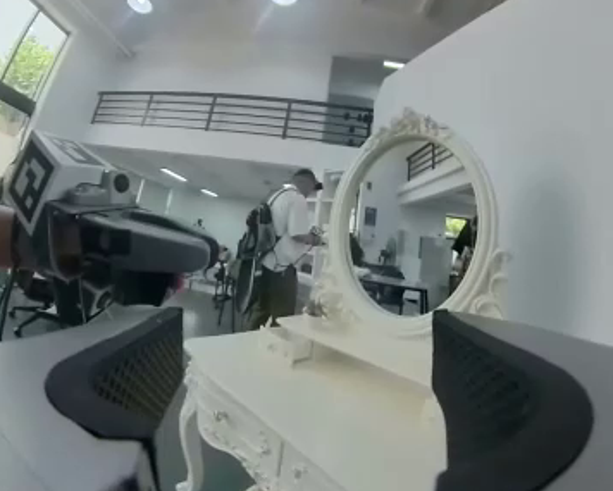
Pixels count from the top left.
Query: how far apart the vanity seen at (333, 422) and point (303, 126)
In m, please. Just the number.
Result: 4.17
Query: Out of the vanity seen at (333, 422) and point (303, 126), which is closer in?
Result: vanity seen at (333, 422)
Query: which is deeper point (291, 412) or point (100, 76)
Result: point (100, 76)
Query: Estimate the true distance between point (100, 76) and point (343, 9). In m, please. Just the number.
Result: 4.92
